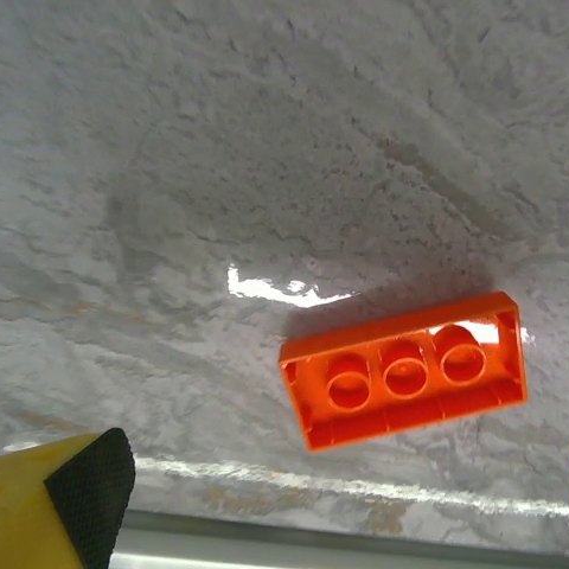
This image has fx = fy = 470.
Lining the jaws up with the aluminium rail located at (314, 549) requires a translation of 12 mm to the left and 87 mm down.
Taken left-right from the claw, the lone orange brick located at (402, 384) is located 15 mm to the right.
